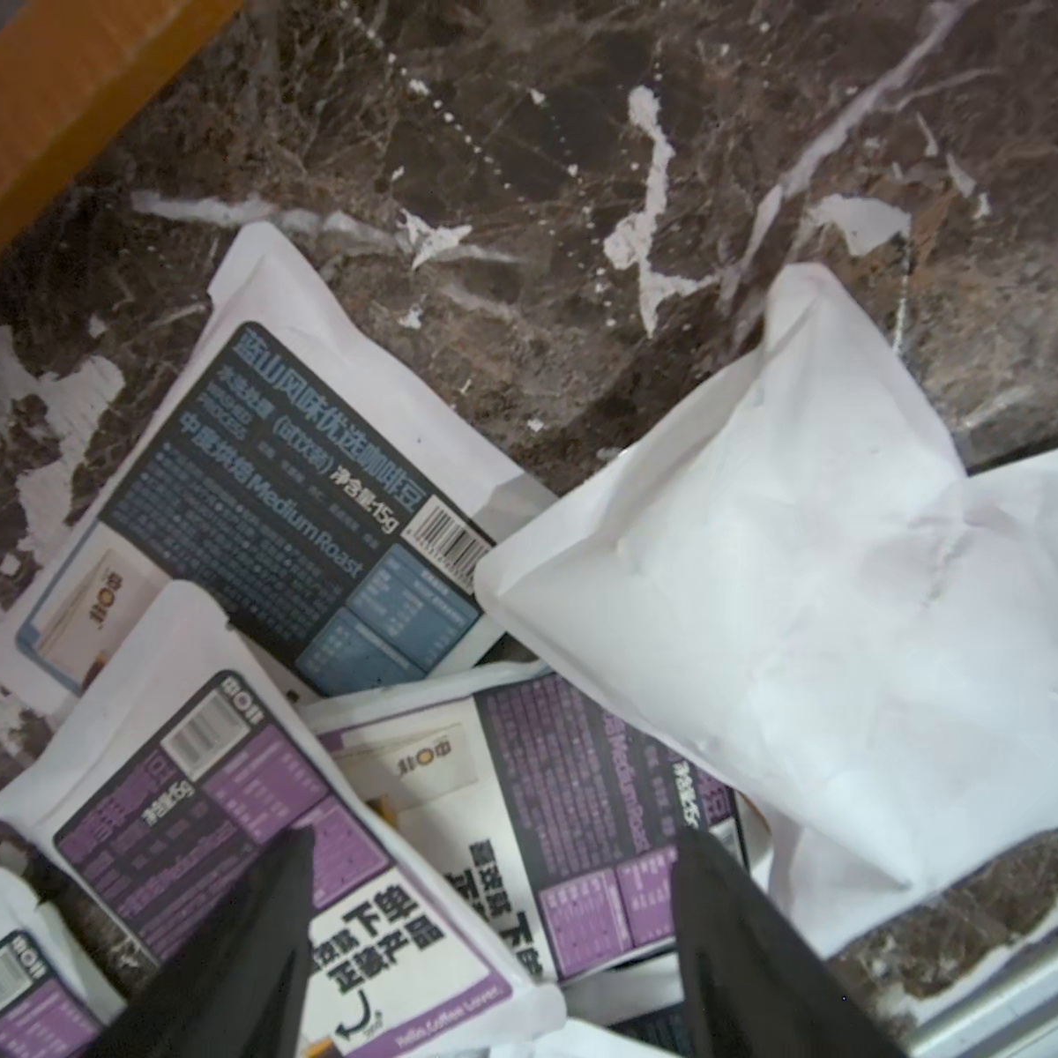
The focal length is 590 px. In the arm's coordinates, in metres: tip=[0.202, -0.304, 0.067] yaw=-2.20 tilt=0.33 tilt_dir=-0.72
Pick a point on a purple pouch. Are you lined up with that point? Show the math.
Purple pouch: at (215, 826)
Spot straight below the gripper: (486, 726)
Gap right in the picture: about -0.063 m
Gap up in the picture: about -0.020 m
Picture right, in the arm's axes = (cos(yaw), sin(yaw)) = (cos(-2.20), sin(-2.20)) = (-0.589, -0.808)
Picture up, in the arm's axes = (-sin(yaw), cos(yaw)) = (0.808, -0.589)
Move = gap right * picture right + gap up * picture up = -0.063 * (-0.589, -0.808) + (-0.020) * (0.808, -0.589) = (0.021, 0.063) m
Target = tip + move = (0.202, -0.304) + (0.021, 0.063) = (0.223, -0.241) m
Distance to move = sqrt(0.021^2 + 0.063^2) = 0.066 m
Lined up (within 0.02 m)? 0.066 >= 0.02, so no
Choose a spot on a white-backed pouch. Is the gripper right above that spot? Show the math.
White-backed pouch: at (855, 595)
Spot straight below the gripper: (486, 726)
Gap right in the picture: about 0.078 m
Gap up in the picture: about 0.032 m
Picture right, in the arm's axes = (cos(yaw), sin(yaw)) = (cos(-2.20), sin(-2.20)) = (-0.589, -0.808)
Picture up, in the arm's axes = (-sin(yaw), cos(yaw)) = (0.808, -0.589)
Move = gap right * picture right + gap up * picture up = 0.078 * (-0.589, -0.808) + 0.032 * (0.808, -0.589) = (-0.020, -0.082) m
Target = tip + move = (0.202, -0.304) + (-0.020, -0.082) = (0.182, -0.386) m
Distance to move = sqrt((-0.020)^2 + (-0.082)^2) = 0.084 m
Lined up (within 0.02 m)? 0.084 >= 0.02, so no
